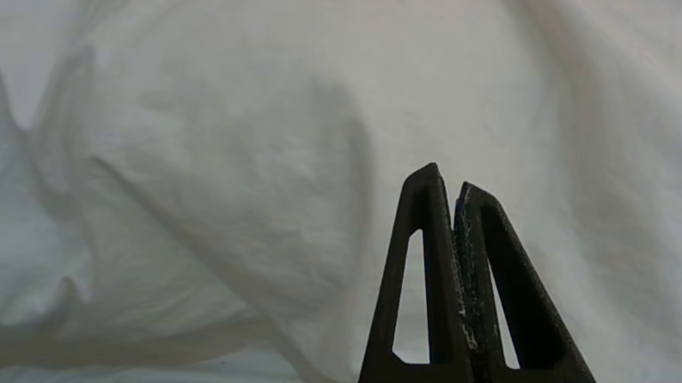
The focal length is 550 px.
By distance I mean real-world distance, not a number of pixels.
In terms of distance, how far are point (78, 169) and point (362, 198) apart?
0.511 ft

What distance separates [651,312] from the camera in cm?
23.3

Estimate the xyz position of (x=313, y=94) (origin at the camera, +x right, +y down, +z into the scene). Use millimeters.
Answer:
(-12, -49, 289)

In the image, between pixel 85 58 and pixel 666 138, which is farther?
pixel 85 58

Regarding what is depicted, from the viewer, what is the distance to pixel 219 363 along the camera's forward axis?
452 millimetres

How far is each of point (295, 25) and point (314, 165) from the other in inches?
3.05

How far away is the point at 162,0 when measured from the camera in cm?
33.0

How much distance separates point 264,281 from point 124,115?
0.377ft

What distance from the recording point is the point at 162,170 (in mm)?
306

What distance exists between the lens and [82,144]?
1.032ft

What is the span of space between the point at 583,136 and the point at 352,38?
0.433 feet

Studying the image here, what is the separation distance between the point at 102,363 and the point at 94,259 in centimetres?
16.9

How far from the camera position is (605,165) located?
266mm

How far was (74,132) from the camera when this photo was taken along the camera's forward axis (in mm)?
317

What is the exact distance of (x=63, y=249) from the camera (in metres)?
0.35

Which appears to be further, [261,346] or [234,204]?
[261,346]

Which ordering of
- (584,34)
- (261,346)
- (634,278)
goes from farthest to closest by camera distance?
(261,346) → (584,34) → (634,278)

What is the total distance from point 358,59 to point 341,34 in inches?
0.76

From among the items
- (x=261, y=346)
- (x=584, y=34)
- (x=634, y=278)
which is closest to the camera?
(x=634, y=278)

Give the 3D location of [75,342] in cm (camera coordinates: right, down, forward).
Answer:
(-18.1, 10.5, 40.3)

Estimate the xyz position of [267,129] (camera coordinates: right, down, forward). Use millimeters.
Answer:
(-36, -31, 293)

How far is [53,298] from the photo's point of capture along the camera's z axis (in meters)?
0.36
